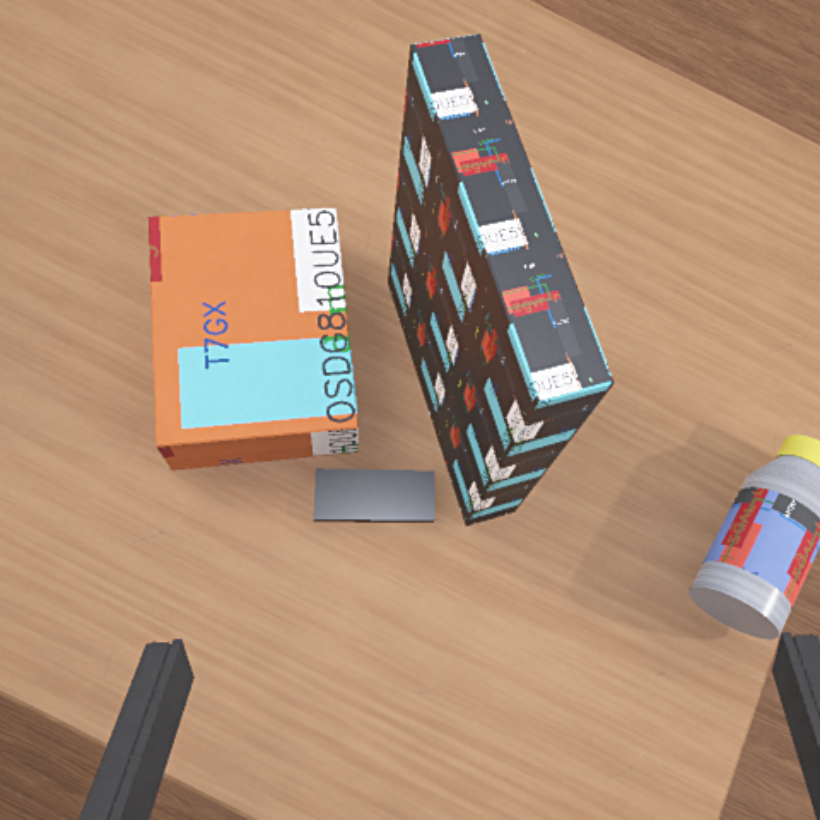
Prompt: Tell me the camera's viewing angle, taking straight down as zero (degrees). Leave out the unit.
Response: 20

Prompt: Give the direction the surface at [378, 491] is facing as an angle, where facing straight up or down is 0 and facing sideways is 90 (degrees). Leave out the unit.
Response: 0

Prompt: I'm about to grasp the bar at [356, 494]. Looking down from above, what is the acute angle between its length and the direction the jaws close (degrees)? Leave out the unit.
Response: 1

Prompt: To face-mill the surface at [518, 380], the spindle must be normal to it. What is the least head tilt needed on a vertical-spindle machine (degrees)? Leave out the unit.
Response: 90

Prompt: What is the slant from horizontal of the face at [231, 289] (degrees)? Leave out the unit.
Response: 0

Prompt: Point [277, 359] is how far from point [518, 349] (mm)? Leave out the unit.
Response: 184

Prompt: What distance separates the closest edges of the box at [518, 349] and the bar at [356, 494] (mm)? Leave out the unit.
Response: 8

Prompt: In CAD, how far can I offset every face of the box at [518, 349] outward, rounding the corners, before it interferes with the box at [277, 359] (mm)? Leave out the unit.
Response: 26

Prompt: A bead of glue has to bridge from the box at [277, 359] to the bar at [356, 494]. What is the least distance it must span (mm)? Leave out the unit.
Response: 8

